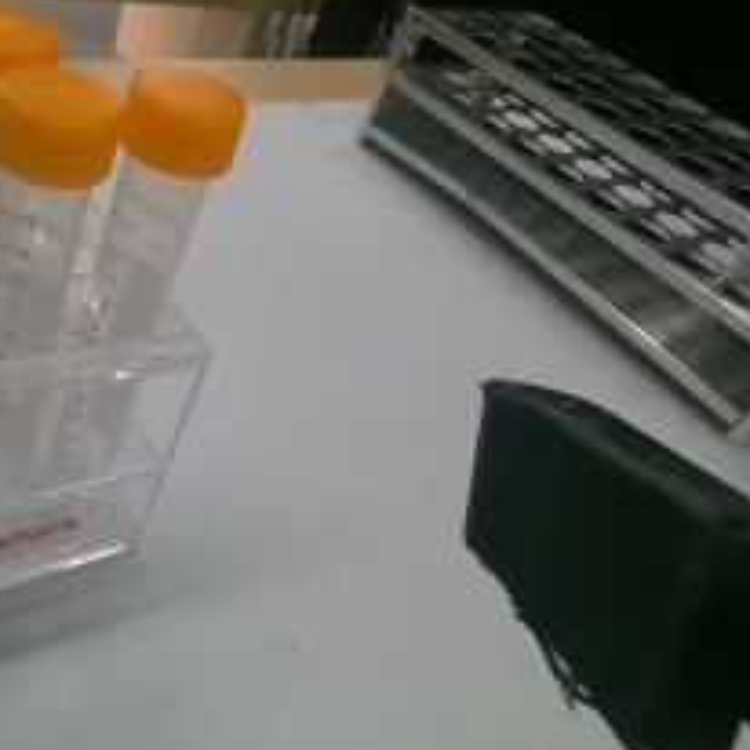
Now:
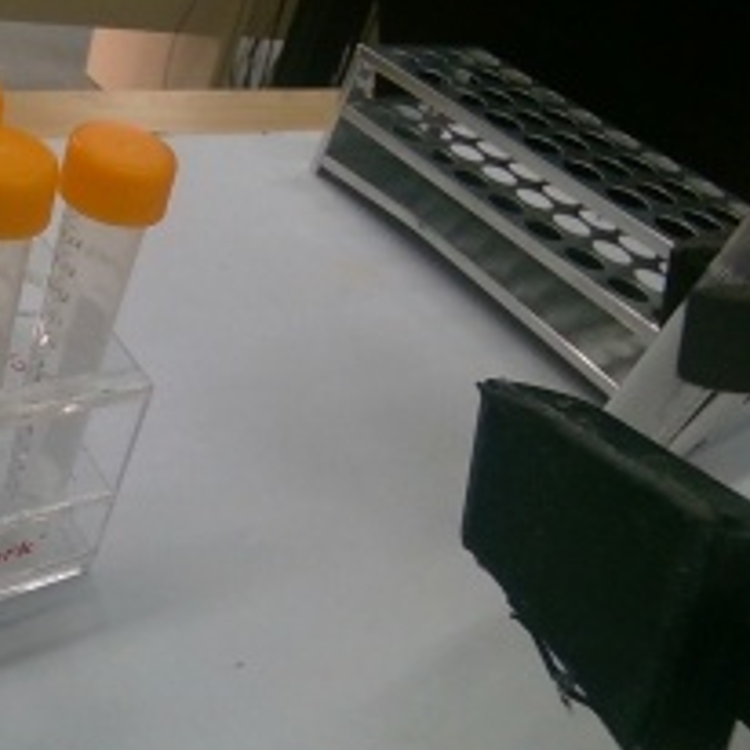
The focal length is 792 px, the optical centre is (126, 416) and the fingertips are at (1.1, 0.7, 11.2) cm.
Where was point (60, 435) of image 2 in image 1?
[109, 405]
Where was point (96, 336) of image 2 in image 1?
[151, 300]
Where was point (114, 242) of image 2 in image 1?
[175, 197]
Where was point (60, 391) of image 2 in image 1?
[112, 357]
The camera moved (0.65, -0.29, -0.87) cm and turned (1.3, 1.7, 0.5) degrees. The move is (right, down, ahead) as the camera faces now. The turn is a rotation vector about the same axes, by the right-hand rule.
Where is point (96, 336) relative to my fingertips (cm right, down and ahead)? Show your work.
Same point in image 1: (151, 300)
Lens distortion: small
With the camera's turn undone = (151, 300) rotated by (-1.3, -1.7, -0.5) degrees = (127, 318)
Shift in x = 127 - 96 = 31 px
Pixels from centre = 127 - 126 = 1 px
Depth = (focal length × move right - pixels from centre × move ahead) / shift = (792 × 0.65 - 1 × (-0.87)) / 31 = (514.8 - (-0.87)) / 31 = 515.67 / 31 = 16.6 cm
Right of the camera = (x - centre x) × depth / focal length = (96 - 126) × 16.6 / 792 = -0.6 cm
Down from the camera = (y - centre y) × depth / focal length = (336 - 416) × 16.6 / 792 = -1.7 cm
From the fingertips = (right, down, depth) - fingertips = (-0.6, -1.7, 16.6) - (1.1, 0.7, 11.2) = (-1.7, -2.4, 5.4) cm
Would closing now pinch that exact spot? no
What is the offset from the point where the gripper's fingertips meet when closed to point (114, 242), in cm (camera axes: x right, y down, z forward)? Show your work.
Same point in image 1: (175, 197)
Lens distortion: small
With the camera's turn undone = (175, 197) rotated by (-1.3, -1.7, -0.5) degrees = (149, 216)
Shift in x = 149 - 114 = 35 px
Pixels from centre = 149 - 126 = 23 px
Depth = (focal length × move right - pixels from centre × move ahead) / shift = (792 × 0.65 - 23 × (-0.87)) / 35 = (514.8 - (-20.01)) / 35 = 534.81 / 35 = 15.3 cm
Right of the camera = (x - centre x) × depth / focal length = (114 - 126) × 15.3 / 792 = -0.2 cm
Down from the camera = (y - centre y) × depth / focal length = (242 - 416) × 15.3 / 792 = -3.4 cm
From the fingertips = (right, down, depth) - fingertips = (-0.2, -3.4, 15.3) - (1.1, 0.7, 11.2) = (-1.3, -4.1, 4.1) cm
Would closing now pinch that exact spot? no
